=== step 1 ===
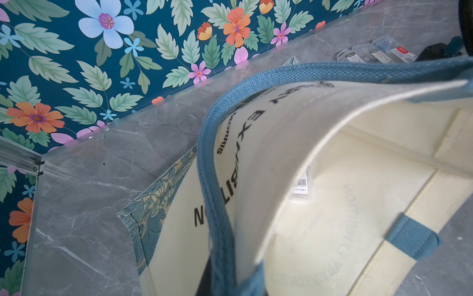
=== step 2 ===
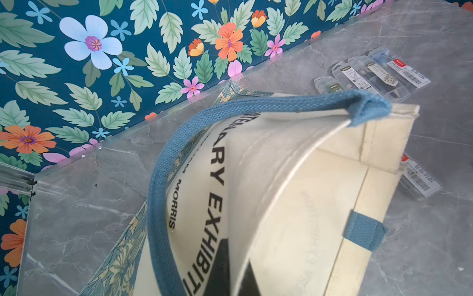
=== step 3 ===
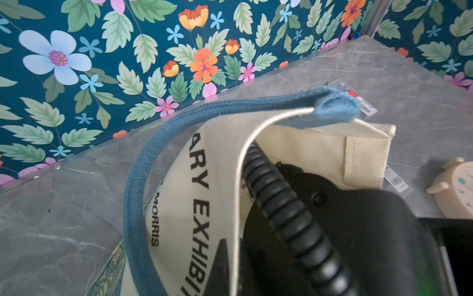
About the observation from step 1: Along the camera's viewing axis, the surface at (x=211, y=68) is 49.0 cm out.
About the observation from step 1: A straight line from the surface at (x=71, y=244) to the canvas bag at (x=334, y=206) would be 47.1 cm long.
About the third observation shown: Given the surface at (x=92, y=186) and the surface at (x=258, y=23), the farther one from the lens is the surface at (x=258, y=23).
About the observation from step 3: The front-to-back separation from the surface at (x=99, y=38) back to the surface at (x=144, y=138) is 11.6 cm.
